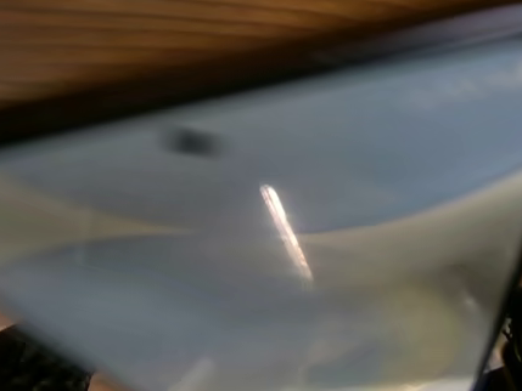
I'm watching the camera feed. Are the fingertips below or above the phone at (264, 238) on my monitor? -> Below
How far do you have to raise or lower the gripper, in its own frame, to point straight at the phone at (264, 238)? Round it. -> Down 0.06 m
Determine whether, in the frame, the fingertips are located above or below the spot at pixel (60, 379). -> Above
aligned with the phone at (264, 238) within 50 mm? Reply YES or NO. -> NO
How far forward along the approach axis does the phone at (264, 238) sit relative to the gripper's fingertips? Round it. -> About 0.12 m
